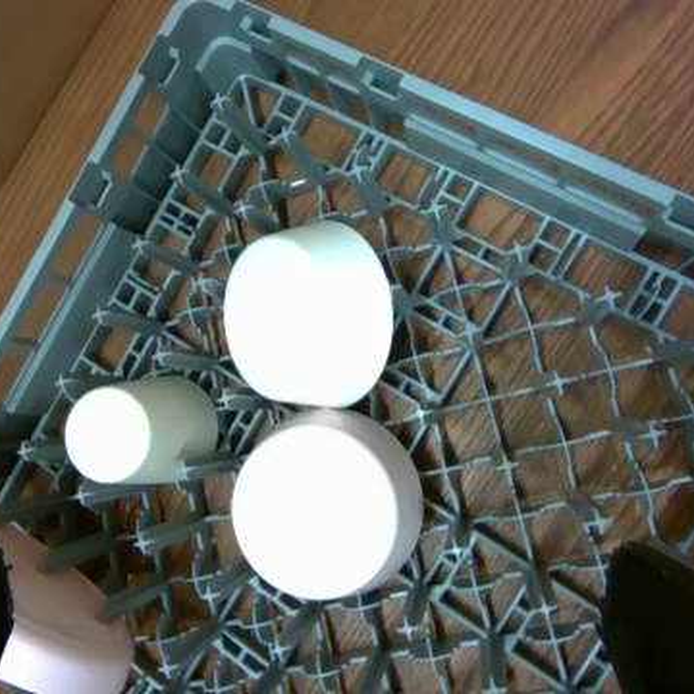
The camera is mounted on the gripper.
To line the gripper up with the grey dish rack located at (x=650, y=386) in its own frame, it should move 22 centimetres to the right and 12 centimetres down.
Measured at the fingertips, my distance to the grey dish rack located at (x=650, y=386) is 37 centimetres.
